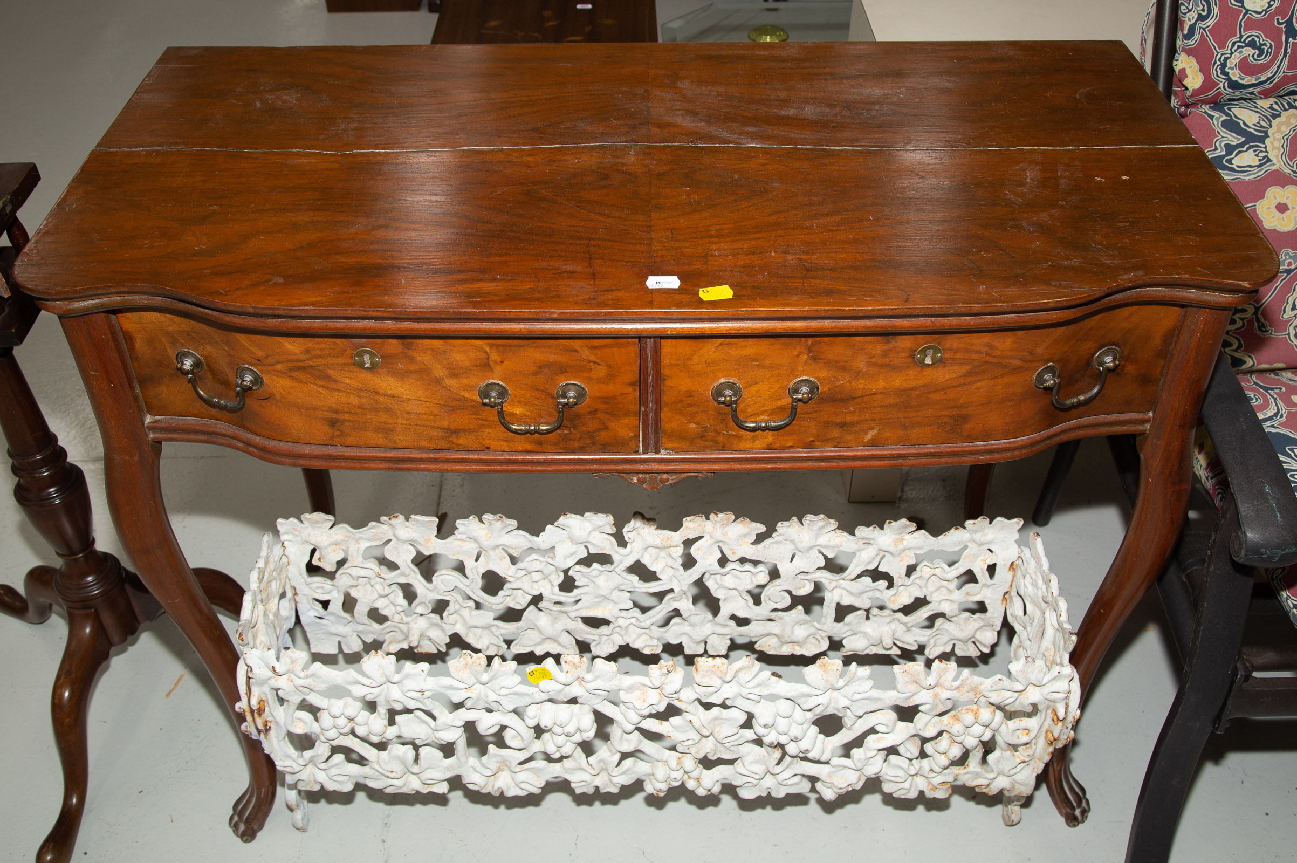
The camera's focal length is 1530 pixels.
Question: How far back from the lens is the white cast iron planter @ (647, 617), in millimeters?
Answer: The depth is 1662 mm.

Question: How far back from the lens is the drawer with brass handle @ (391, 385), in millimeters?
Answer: The depth is 1340 mm.

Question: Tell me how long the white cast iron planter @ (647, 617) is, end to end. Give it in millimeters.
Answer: close to 860 mm

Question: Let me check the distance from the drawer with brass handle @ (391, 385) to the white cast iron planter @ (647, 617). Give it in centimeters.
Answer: Estimated: 46.1 cm.

